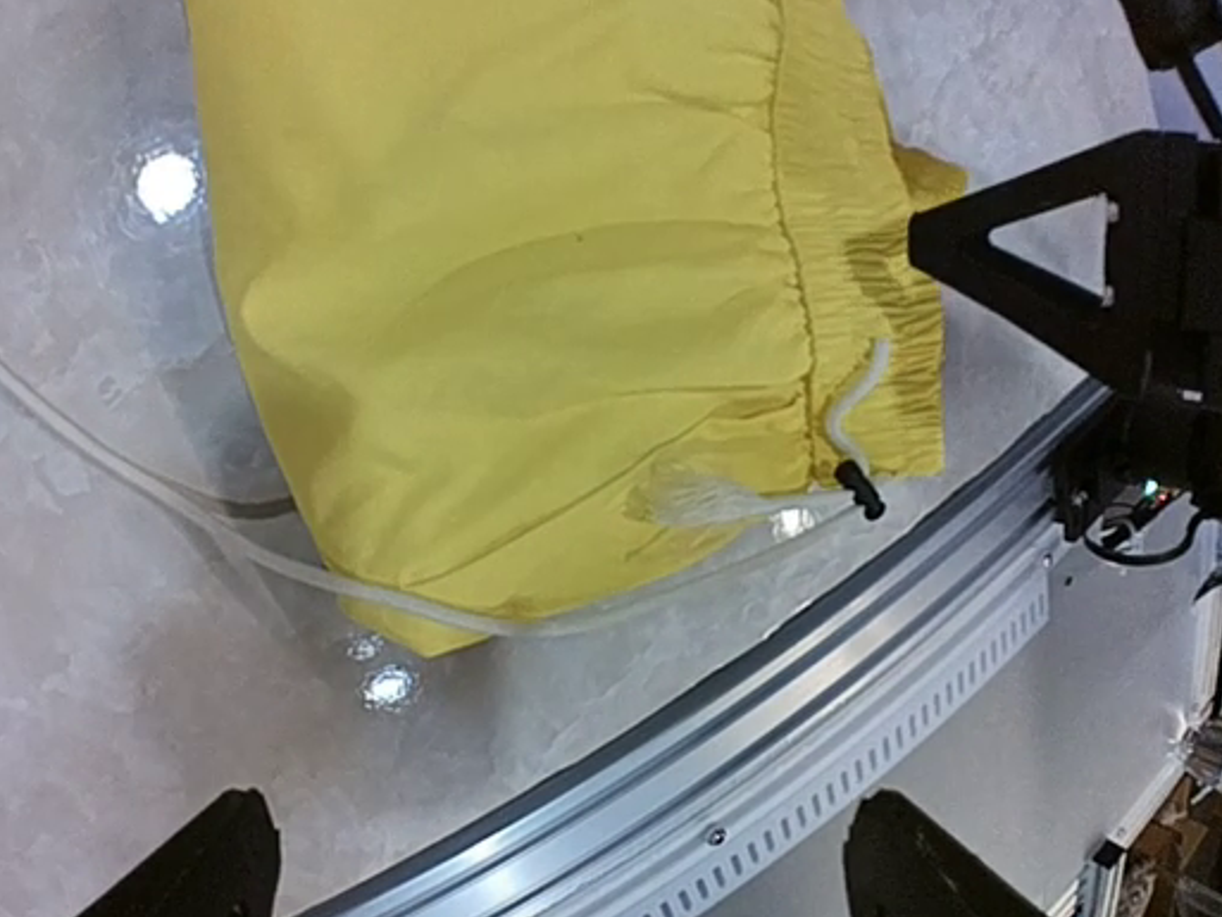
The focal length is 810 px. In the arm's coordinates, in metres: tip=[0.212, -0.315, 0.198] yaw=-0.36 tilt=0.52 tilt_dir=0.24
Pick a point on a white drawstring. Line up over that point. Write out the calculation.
White drawstring: at (875, 370)
Spot straight below the gripper: (338, 536)
Gap right in the picture ~ 0.167 m
Gap up in the picture ~ 0.048 m
Picture right, in the arm's axes = (cos(yaw), sin(yaw)) = (cos(-0.36), sin(-0.36)) = (0.936, -0.352)
Picture up, in the arm's axes = (-sin(yaw), cos(yaw)) = (0.352, 0.936)
Move = gap right * picture right + gap up * picture up = 0.167 * (0.936, -0.352) + 0.048 * (0.352, 0.936) = (0.173, -0.014) m
Goal = tip + move = (0.212, -0.315) + (0.173, -0.014) = (0.385, -0.329) m
Distance to move = sqrt(0.173**2 + (-0.014)**2) = 0.174 m
Lined up to begin with (within 0.02 m)? 0.174 >= 0.02, so no
